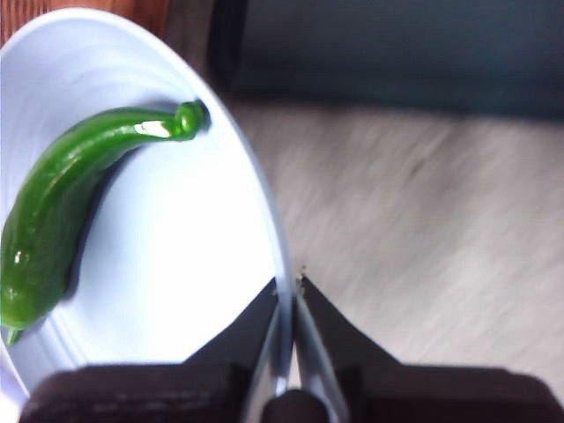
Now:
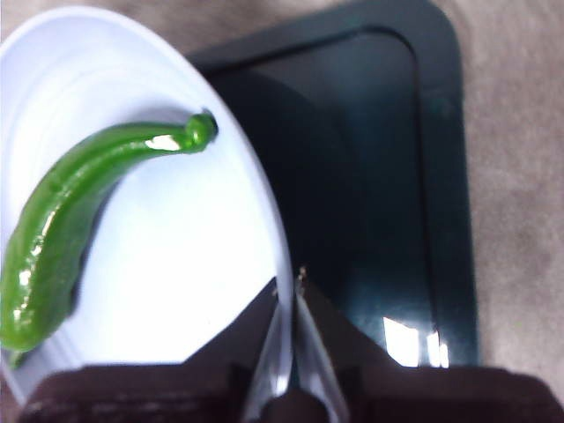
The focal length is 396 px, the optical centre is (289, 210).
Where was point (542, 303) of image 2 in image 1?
out of view
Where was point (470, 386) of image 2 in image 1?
on the gripper
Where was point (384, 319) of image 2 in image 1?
out of view
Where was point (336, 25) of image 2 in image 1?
out of view
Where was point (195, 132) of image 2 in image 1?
moved
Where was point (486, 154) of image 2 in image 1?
out of view
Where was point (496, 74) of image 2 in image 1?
out of view
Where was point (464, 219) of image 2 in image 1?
out of view
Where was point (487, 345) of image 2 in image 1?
out of view
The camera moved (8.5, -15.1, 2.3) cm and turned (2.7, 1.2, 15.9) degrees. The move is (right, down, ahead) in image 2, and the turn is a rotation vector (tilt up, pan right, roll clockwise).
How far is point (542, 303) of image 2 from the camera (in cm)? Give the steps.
Same point in image 1: out of view, so can't triangulate
Depth ≈ 12.3 cm
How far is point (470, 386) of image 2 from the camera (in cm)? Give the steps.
Same point in image 1: it moves with the camera, so can't triangulate
Depth ≈ 5.5 cm
